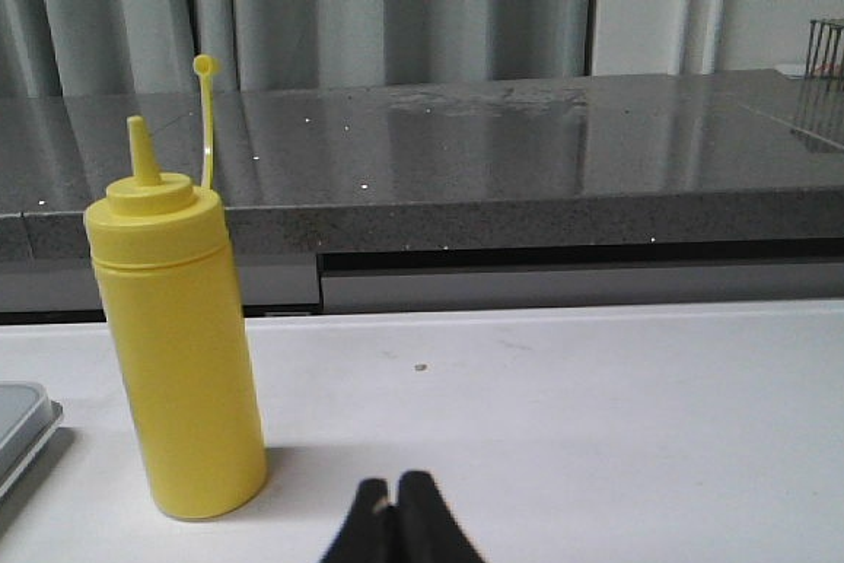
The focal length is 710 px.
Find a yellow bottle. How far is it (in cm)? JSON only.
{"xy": [158, 232], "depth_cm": 29.9}
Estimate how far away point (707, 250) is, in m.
0.567
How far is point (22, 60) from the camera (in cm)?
103.6
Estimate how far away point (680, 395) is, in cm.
44.9
